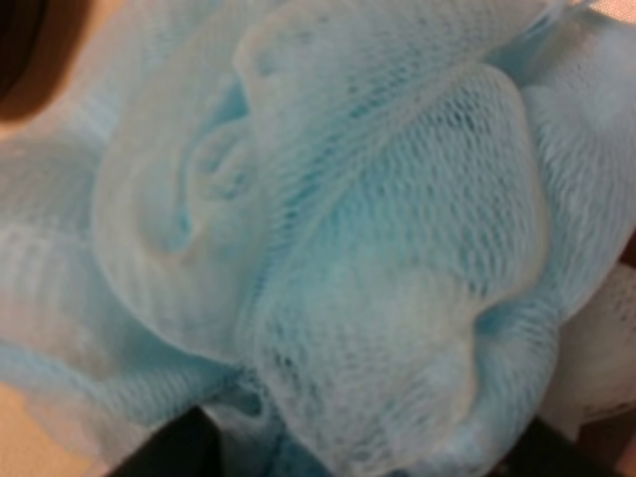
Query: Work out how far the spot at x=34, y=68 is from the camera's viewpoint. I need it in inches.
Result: 9.0 inches
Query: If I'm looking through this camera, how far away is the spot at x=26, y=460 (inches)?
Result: 9.6 inches
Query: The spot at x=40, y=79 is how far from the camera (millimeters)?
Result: 229 millimeters
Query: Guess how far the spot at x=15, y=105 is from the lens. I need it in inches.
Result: 9.1 inches
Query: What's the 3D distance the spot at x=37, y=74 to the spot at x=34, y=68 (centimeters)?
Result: 0.2 centimeters
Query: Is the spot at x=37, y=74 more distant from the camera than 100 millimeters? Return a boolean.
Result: True
